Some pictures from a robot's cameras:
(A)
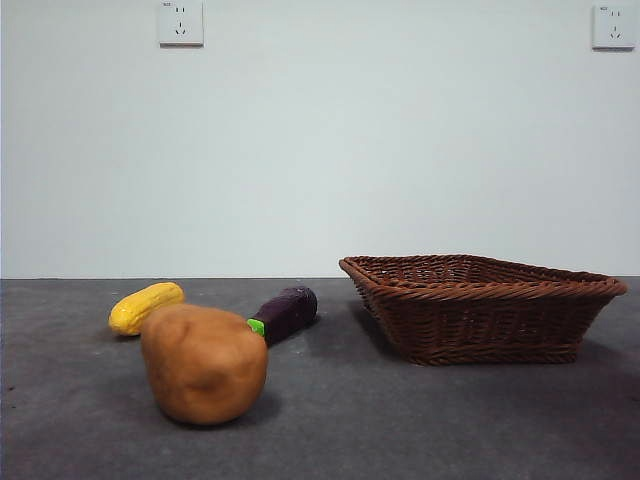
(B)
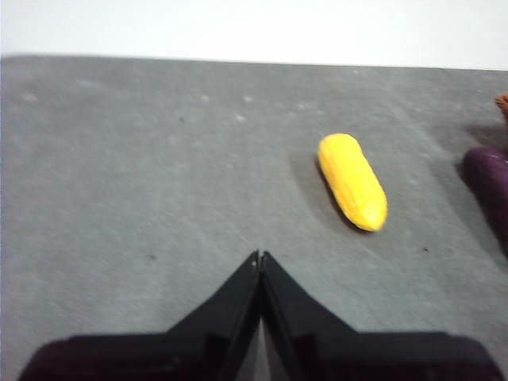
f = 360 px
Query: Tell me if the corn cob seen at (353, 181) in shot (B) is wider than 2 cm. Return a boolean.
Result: true
